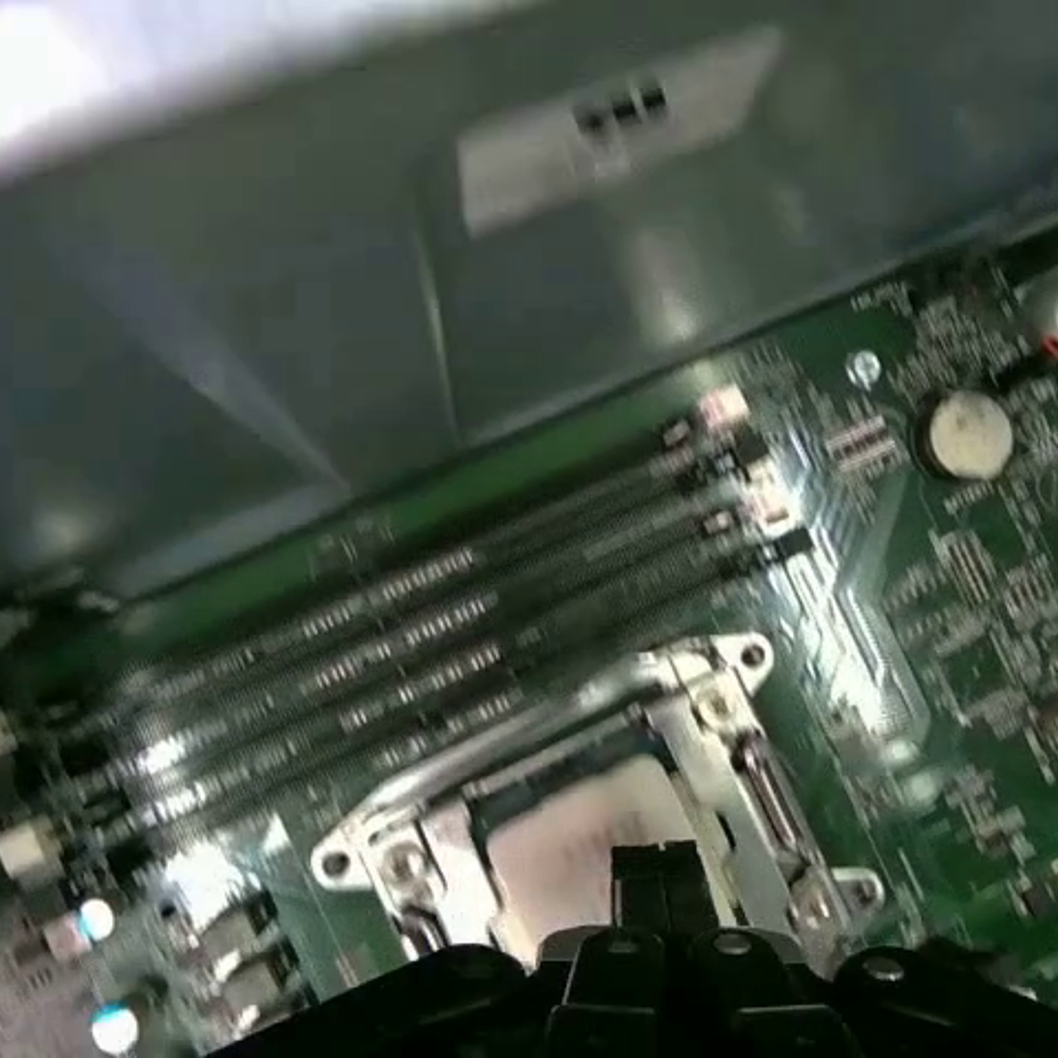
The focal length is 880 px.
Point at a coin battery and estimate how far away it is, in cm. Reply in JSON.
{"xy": [970, 433], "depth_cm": 19.4}
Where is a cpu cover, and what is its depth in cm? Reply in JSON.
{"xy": [571, 845], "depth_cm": 17.1}
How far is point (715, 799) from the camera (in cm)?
17.7
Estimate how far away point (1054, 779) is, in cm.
19.5
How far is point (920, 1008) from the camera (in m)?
0.100
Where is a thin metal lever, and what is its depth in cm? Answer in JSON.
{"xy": [772, 801], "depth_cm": 17.8}
